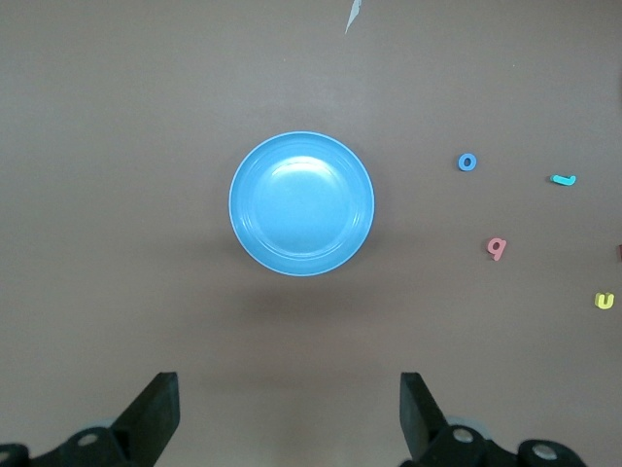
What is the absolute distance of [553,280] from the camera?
56.6 cm

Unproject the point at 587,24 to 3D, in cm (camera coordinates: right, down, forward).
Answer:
(36.5, -28.4, 50.0)

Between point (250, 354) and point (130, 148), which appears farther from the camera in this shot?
point (250, 354)

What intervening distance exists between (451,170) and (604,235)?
25.5cm

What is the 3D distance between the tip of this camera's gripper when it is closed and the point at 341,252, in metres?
0.372

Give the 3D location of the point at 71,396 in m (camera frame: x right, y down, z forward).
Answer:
(-0.378, 0.247, 0.581)

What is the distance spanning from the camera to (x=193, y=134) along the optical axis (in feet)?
1.686

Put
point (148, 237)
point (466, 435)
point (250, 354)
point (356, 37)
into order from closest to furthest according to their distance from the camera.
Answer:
point (466, 435), point (356, 37), point (148, 237), point (250, 354)

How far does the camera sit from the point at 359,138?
1.708ft

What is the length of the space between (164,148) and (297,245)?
0.227 metres

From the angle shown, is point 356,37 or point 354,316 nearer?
point 356,37

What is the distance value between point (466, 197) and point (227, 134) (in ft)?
1.144

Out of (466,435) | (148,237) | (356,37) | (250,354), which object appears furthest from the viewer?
(250,354)

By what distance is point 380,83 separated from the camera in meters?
0.508

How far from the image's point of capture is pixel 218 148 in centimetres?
51.8

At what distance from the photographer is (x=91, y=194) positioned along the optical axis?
525mm

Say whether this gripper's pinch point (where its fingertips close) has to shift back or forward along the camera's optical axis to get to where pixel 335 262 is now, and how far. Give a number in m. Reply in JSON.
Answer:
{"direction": "forward", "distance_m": 0.365}

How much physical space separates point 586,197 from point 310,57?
442 millimetres

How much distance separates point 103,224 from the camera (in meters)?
0.533

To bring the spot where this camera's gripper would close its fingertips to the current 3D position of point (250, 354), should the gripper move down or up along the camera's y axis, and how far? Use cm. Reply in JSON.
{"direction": "down", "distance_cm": 11.6}

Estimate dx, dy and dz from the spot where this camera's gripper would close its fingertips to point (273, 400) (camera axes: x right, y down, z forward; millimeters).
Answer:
(-53, 193, 426)

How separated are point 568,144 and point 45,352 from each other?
828 mm

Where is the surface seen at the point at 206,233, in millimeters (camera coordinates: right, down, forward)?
(-154, -5, 540)

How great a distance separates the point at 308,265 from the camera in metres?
0.533

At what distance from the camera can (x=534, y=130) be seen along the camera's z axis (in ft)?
1.721

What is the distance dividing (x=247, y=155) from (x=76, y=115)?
236 millimetres
